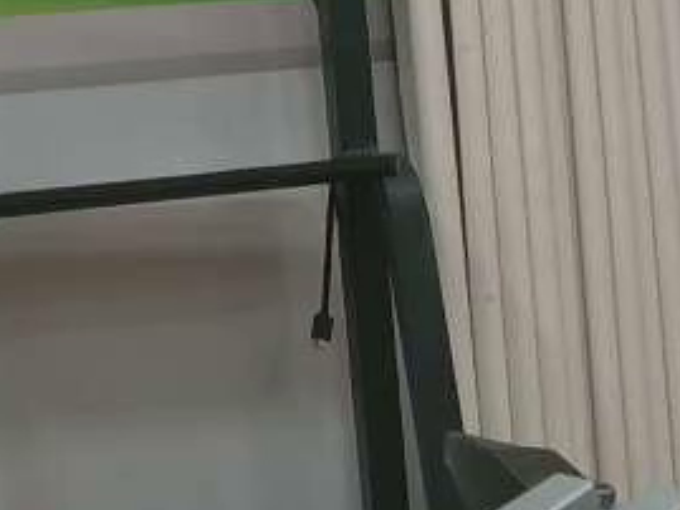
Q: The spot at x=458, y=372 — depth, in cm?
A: 109.4 cm.
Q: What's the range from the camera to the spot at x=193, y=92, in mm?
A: 1114 mm.
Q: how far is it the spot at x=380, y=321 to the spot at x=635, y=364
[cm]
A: 29.9 cm.
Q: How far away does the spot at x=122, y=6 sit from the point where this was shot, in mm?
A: 1077 mm.
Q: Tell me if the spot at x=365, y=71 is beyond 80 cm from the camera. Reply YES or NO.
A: YES.
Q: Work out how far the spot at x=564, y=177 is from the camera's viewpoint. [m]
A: 1.115 m.
